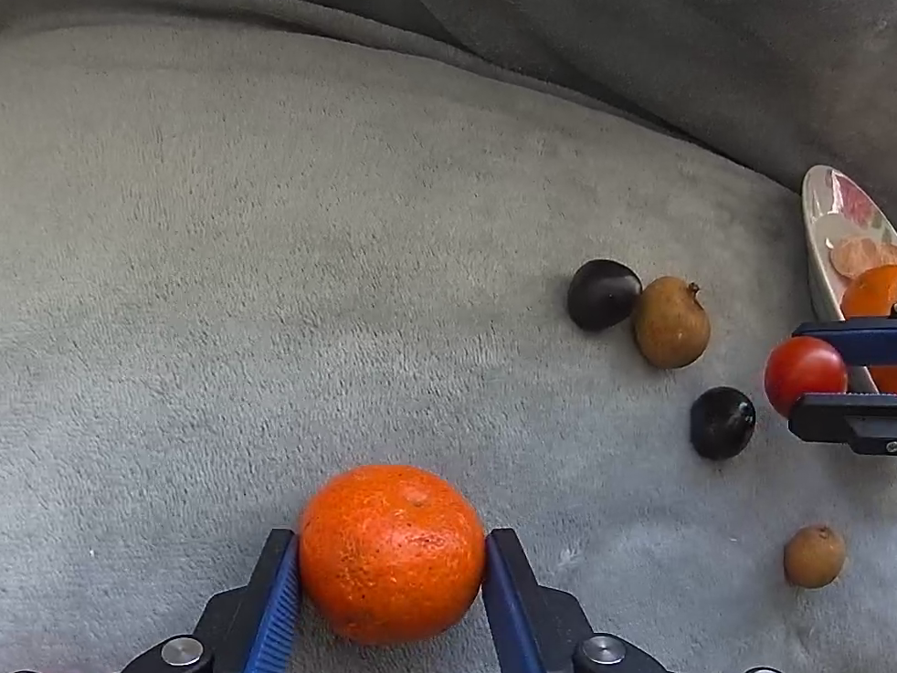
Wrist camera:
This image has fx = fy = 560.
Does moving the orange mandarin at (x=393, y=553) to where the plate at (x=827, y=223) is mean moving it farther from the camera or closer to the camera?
Farther.
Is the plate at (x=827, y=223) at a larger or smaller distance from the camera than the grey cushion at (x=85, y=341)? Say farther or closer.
Farther.
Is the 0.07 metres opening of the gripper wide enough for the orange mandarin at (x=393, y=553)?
Yes.
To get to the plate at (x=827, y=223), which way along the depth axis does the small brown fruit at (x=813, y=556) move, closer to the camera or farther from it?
Farther.
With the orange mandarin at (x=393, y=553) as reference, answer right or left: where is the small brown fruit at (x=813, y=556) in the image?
Right.
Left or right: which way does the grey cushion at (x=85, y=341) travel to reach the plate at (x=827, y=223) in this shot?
Right.
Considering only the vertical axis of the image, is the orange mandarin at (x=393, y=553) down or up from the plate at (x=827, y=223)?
Down.
